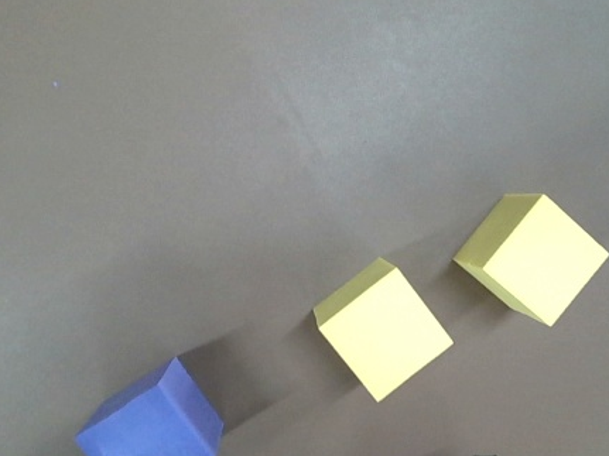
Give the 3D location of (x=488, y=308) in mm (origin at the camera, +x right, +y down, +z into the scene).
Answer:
(136, 59, 392)

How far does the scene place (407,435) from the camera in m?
0.395

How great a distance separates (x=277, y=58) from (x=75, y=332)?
0.757 feet

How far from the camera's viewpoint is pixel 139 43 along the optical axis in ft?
1.219

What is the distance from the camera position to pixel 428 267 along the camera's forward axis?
0.388m

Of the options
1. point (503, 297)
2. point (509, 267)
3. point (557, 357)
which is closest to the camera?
point (509, 267)

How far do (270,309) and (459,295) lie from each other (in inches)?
5.41

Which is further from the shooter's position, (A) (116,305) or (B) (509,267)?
(A) (116,305)

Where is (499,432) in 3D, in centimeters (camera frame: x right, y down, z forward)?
(14.9, 15.7, 39.8)

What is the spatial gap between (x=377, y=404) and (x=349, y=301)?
0.357ft

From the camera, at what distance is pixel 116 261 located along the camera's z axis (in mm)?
379

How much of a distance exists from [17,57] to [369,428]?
1.133 ft

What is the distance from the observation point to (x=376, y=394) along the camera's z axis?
1.079ft

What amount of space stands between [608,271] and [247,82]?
29.6 centimetres

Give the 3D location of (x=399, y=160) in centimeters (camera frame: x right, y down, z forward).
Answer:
(6.6, -4.7, 38.3)

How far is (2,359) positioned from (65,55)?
0.206 meters

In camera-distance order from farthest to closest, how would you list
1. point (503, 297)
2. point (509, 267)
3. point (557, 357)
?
point (557, 357) > point (503, 297) > point (509, 267)

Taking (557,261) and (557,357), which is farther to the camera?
(557,357)

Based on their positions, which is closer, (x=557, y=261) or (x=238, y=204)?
(x=557, y=261)

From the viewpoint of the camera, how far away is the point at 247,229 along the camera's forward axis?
381 mm

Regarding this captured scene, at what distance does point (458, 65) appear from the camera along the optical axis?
0.380m

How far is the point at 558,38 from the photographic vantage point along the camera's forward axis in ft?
1.254

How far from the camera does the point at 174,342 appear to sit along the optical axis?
384 millimetres
